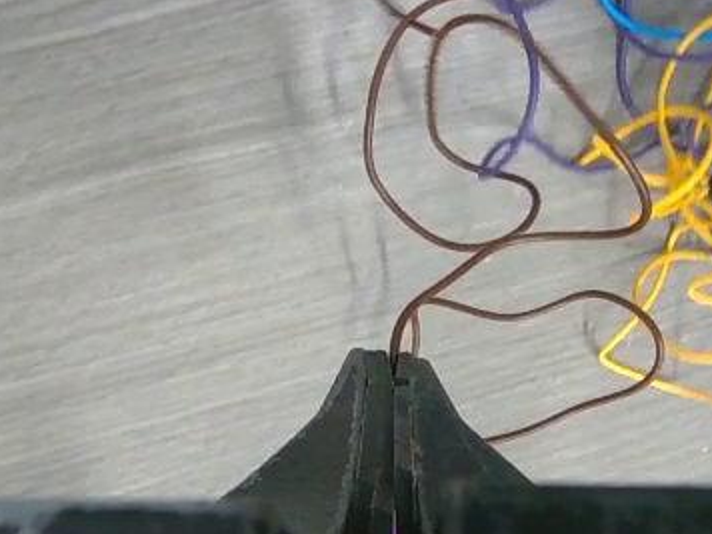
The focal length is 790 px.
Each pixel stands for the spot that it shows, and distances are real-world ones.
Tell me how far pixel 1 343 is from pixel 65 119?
0.066 meters

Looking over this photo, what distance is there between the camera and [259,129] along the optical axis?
0.198 meters

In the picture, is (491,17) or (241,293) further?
(241,293)

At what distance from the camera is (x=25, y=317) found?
211 millimetres

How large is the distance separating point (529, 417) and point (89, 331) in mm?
147

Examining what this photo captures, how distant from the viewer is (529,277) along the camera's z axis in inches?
9.42

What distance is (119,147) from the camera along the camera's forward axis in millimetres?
193

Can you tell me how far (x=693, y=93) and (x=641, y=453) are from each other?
0.144 metres

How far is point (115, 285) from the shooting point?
21.2 centimetres

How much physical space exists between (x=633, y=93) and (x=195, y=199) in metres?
0.122

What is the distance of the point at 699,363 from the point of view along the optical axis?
275mm

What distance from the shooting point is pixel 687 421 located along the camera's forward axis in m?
0.290

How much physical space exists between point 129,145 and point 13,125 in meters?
0.026

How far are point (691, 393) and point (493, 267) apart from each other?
107 millimetres

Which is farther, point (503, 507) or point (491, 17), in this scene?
point (491, 17)

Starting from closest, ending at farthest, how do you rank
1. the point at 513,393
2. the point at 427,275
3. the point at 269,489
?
the point at 269,489, the point at 427,275, the point at 513,393

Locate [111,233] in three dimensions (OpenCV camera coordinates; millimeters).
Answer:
(-62, -9, 204)

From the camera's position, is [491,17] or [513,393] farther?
[513,393]

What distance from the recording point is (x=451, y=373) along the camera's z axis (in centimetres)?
25.3

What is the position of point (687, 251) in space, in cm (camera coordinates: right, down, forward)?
(10.7, -0.5, 24.6)

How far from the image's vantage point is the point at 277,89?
0.194 m

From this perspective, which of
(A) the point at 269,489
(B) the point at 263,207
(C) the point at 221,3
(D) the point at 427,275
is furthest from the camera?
(D) the point at 427,275

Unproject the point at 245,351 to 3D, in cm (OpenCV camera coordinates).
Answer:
(-3.2, 2.5, 23.2)
